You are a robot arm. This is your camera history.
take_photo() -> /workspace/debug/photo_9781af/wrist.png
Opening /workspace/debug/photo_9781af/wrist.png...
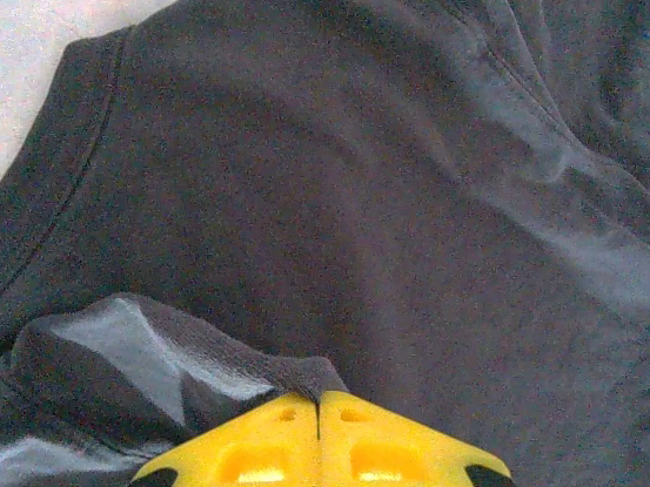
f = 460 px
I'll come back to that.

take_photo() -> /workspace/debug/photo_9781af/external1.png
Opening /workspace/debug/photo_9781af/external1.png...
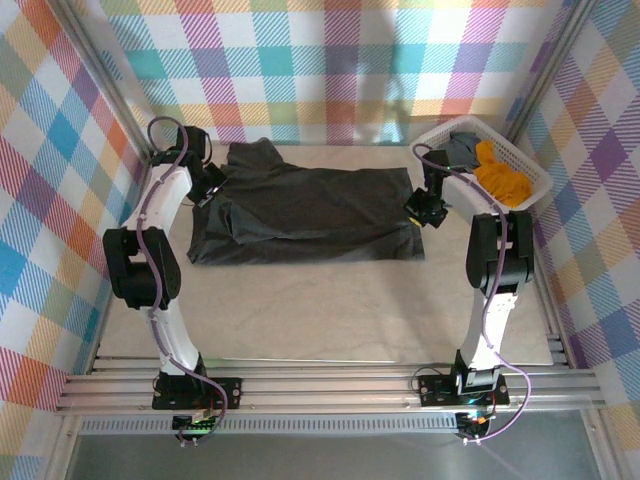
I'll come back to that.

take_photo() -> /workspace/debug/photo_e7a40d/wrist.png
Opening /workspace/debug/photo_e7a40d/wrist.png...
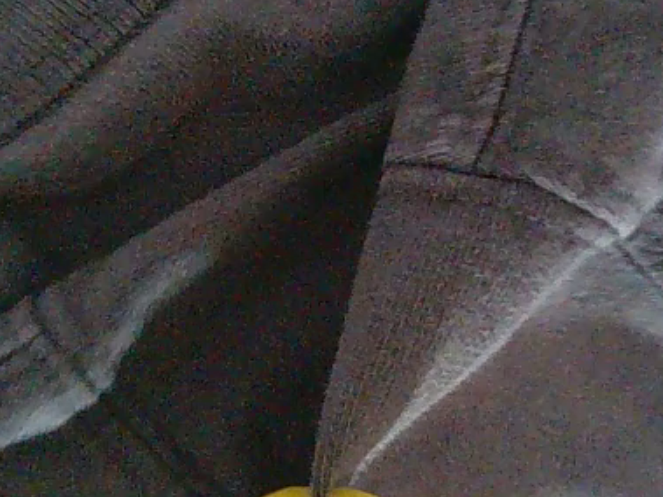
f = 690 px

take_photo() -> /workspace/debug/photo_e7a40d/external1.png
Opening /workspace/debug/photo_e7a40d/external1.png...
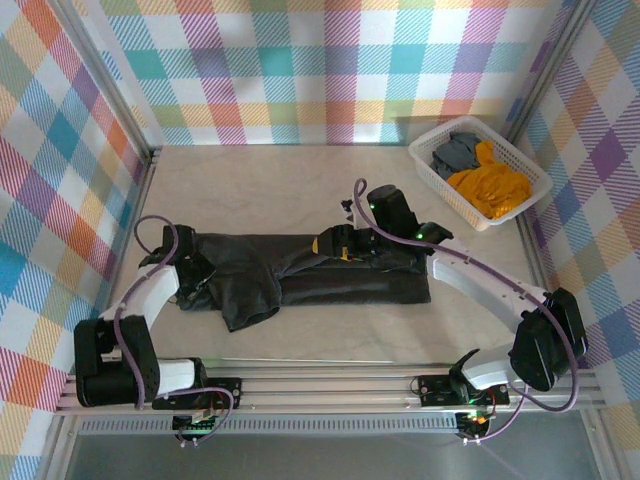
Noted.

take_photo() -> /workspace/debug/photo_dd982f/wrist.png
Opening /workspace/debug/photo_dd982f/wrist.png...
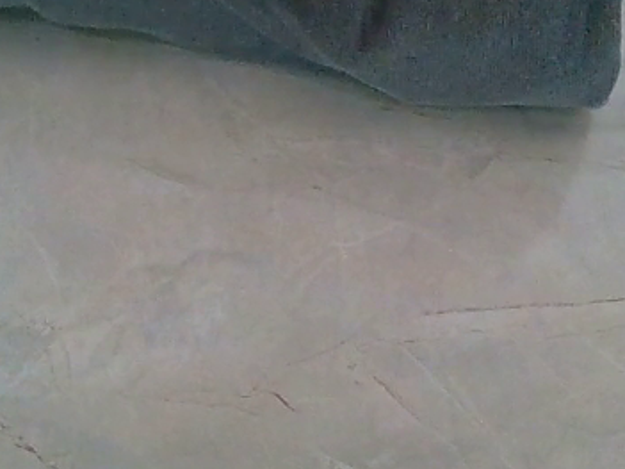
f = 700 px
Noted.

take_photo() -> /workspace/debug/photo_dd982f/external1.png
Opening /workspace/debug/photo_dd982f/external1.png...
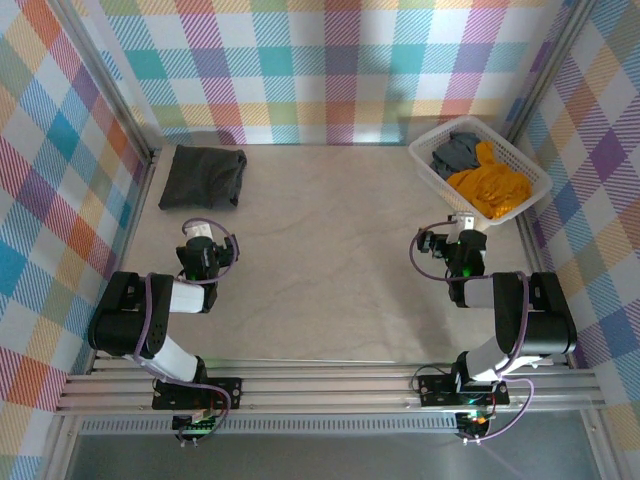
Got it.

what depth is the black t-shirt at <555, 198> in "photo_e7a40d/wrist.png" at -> 0.116 meters
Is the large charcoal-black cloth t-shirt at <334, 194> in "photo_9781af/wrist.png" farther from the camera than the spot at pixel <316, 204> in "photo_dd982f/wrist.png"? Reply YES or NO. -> YES
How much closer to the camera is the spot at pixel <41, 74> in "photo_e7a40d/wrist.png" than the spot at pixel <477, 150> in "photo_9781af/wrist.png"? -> 0.152 meters
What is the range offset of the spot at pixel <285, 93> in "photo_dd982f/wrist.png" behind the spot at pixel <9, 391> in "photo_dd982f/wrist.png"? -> 0.060 meters
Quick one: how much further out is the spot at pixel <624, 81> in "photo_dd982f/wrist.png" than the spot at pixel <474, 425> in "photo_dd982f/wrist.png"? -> 0.069 meters
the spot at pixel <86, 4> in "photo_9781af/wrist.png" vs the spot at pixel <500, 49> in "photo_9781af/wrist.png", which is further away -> The spot at pixel <500, 49> in "photo_9781af/wrist.png"
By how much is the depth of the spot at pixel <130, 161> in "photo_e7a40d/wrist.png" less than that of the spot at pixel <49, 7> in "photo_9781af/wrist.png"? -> 0.073 meters
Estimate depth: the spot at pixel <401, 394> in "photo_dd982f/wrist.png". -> 0.155 meters
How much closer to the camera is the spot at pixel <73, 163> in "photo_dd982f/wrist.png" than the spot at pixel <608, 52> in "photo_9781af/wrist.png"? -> 0.076 meters
